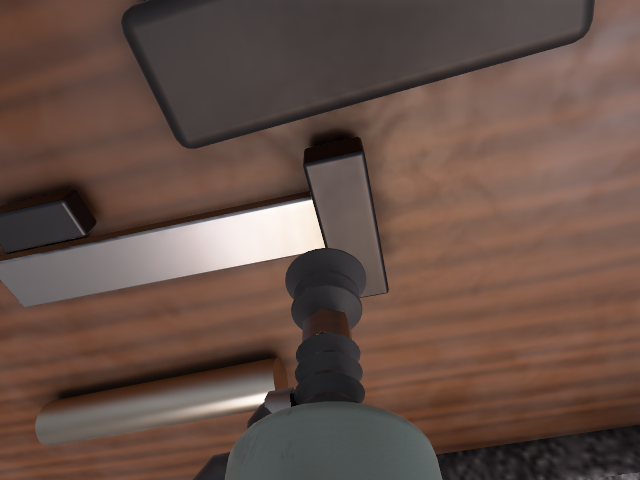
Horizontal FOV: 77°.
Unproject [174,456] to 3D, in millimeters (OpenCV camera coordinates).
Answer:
(-130, 194, 361)

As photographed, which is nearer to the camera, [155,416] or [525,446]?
[155,416]

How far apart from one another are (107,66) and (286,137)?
84mm

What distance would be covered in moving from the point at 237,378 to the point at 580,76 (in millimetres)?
255

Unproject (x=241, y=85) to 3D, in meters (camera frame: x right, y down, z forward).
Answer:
(-0.032, -0.063, 0.166)

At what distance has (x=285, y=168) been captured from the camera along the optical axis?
0.206m

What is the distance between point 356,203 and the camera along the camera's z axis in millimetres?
189

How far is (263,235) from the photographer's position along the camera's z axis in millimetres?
218

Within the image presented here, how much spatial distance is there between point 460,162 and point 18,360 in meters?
0.323

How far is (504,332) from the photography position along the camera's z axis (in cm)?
27.5

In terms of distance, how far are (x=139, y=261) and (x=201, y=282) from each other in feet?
0.125

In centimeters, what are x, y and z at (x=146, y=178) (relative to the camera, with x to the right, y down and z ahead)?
(-9.0, -3.2, 20.8)

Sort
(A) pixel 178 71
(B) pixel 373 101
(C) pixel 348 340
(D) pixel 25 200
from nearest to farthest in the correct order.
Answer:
(C) pixel 348 340 < (A) pixel 178 71 < (B) pixel 373 101 < (D) pixel 25 200

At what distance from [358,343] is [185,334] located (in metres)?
0.118

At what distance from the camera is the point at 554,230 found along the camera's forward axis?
0.228 meters

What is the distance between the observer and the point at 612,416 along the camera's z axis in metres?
0.331

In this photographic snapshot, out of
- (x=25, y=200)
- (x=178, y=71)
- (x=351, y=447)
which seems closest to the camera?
(x=351, y=447)

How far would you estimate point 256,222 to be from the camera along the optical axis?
0.213 m

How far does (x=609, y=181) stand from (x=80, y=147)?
270 millimetres

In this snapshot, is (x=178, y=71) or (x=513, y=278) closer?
(x=178, y=71)

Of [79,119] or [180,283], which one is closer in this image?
[79,119]

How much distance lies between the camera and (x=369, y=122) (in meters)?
0.193

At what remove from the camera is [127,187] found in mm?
211
